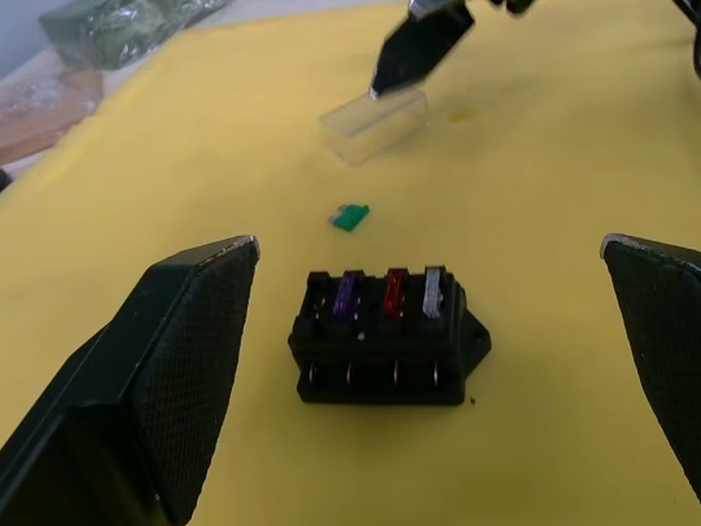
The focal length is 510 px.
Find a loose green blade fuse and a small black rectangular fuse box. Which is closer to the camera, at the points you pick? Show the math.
Loose green blade fuse: at (350, 215), depth ≈ 27.7 cm
Small black rectangular fuse box: at (386, 340), depth ≈ 17.5 cm
Compare the depths: 17.5 < 27.7
Answer: small black rectangular fuse box
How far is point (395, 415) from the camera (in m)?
0.186
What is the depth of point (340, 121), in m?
0.334
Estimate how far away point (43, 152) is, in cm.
46.3
